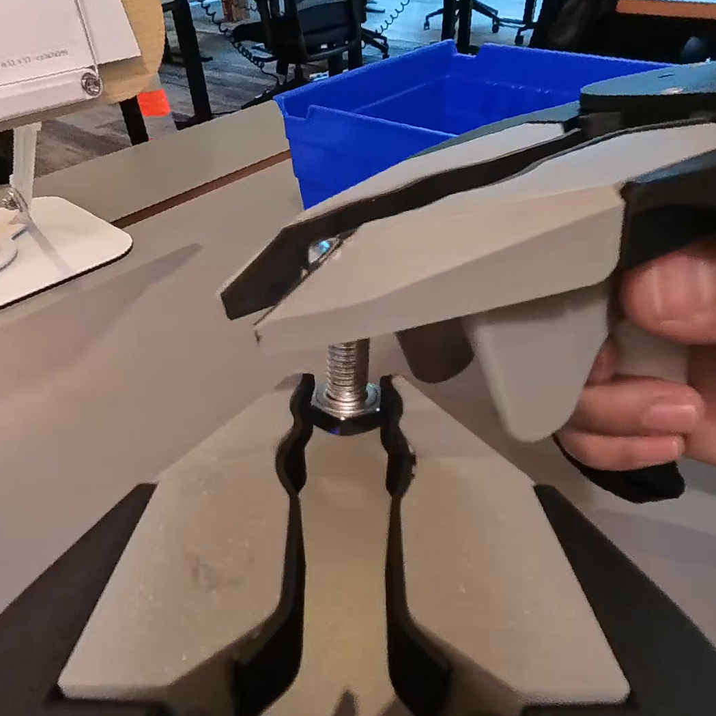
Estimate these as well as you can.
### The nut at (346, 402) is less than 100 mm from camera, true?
No.

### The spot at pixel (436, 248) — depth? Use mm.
97 mm.

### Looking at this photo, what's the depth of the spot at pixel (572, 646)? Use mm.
65 mm.

